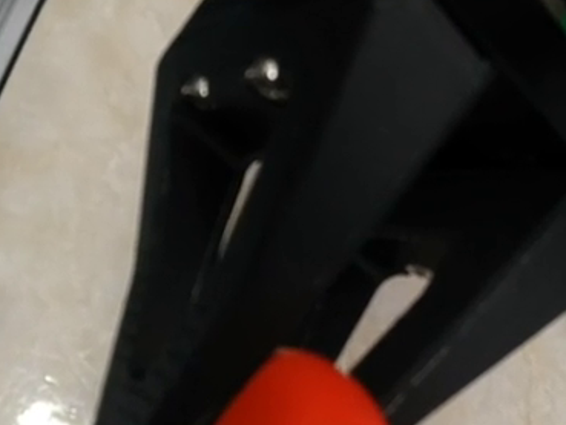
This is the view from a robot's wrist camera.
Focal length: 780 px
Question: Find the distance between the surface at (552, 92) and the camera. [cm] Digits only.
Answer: 11.0

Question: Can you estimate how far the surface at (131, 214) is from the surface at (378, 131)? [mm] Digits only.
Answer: 274

